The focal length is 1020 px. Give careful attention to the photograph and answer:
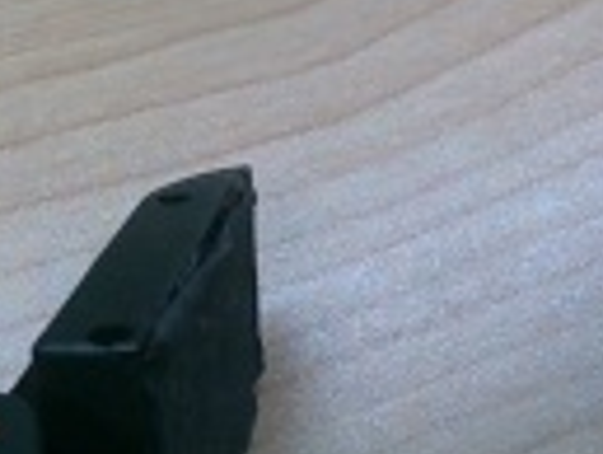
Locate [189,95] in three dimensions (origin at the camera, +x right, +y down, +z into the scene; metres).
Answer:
(-0.014, -0.017, 0.130)

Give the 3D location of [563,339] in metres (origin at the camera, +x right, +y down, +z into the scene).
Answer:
(0.029, 0.012, 0.110)

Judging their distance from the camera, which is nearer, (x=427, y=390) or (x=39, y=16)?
(x=427, y=390)

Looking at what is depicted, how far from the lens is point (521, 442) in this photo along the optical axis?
4.15 inches

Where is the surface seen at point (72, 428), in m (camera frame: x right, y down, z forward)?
(-0.015, 0.014, 0.071)

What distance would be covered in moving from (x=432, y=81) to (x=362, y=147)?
0.013 metres

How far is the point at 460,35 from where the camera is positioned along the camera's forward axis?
13.1cm

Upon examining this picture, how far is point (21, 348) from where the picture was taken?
0.116 m

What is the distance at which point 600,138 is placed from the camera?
0.400 ft

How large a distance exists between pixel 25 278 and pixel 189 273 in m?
0.047

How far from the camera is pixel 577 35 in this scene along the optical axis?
12.9cm

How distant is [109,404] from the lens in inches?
2.77

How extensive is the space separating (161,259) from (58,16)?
6.8 cm

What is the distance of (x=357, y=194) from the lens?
121 millimetres

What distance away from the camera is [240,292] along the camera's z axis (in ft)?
0.298

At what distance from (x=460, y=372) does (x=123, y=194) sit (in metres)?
0.045

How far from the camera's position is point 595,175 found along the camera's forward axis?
4.70 inches
